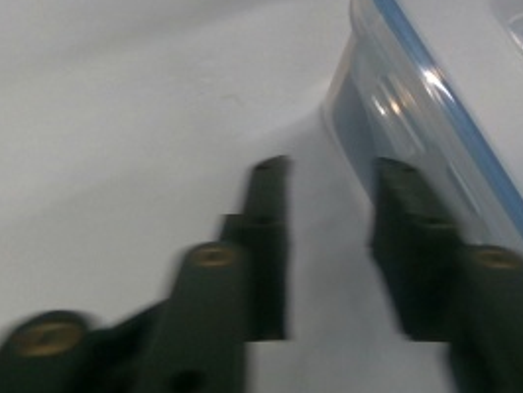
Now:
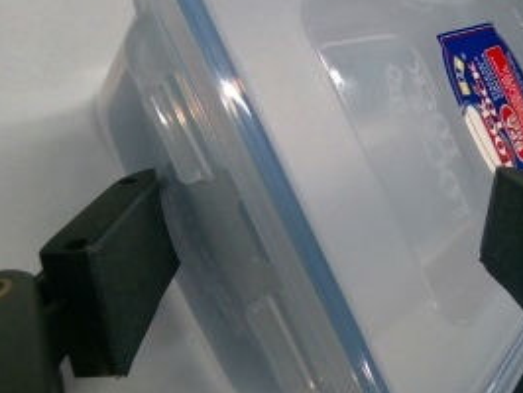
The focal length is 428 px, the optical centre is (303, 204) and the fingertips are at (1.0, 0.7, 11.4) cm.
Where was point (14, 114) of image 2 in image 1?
[270, 127]
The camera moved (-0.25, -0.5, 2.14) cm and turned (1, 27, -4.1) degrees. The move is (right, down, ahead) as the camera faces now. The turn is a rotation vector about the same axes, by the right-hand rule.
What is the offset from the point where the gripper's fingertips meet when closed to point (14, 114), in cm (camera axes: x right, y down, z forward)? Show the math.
Match in image 1: (270, 127)
Lens distortion: small, but the shift is too small to rely on once the turn is undone
Depth by eye ≈ 11.2 cm
Right of the camera = (x − centre x) × depth / focal length = (14 − 303) × 11.2 / 428 = -7.6 cm
Down from the camera = (y − centre y) × depth / focal length = (114 − 204) × 11.2 / 428 = -2.4 cm
Offset = (right, down, depth) − fingertips = (-7.6, -2.4, 11.2) − (1.0, 0.7, 11.4) = (-8.6, -3.1, -0.2) cm
Between the fingers? no
